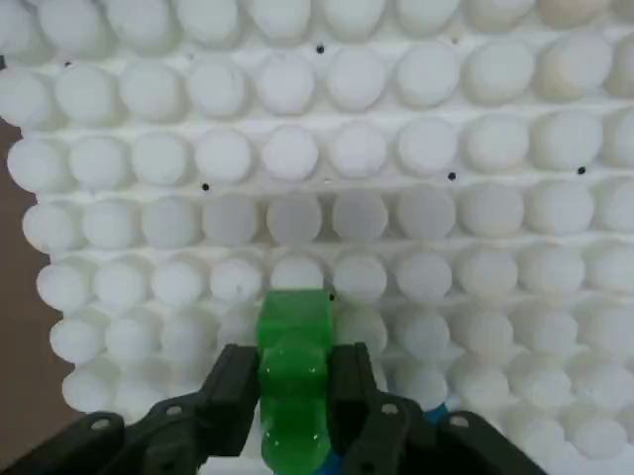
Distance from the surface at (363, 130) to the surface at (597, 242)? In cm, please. Approximately 12.7 cm
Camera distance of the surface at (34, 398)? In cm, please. Approximately 25.7 cm
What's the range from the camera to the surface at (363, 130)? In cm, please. Approximately 17.4 cm
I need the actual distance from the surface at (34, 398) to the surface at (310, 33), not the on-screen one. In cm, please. Approximately 28.9 cm
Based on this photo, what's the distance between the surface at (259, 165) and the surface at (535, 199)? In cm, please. Approximately 13.2 cm
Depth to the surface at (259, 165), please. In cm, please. Approximately 18.7 cm
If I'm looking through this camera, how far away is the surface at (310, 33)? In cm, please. Approximately 17.4 cm
